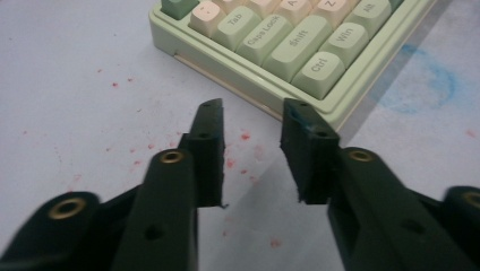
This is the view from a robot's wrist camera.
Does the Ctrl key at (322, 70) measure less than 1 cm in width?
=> no
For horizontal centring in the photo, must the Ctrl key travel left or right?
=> left
